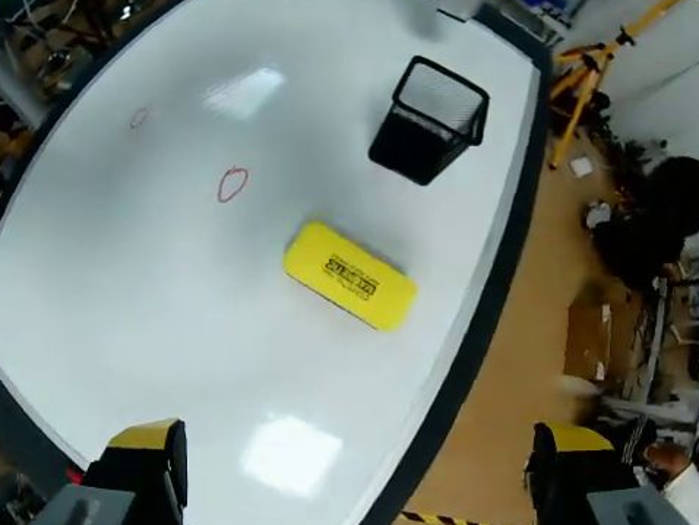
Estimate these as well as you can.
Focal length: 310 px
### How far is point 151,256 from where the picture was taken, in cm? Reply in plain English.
From where the picture was taken, point 151,256 is about 24.7 cm away.

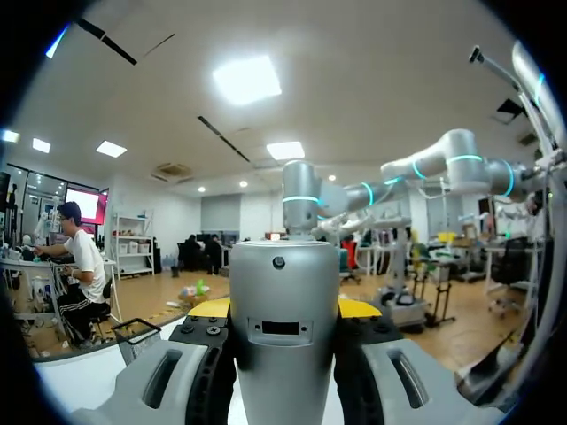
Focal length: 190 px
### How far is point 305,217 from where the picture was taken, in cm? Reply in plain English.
From where the picture was taken, point 305,217 is about 48.4 cm away.

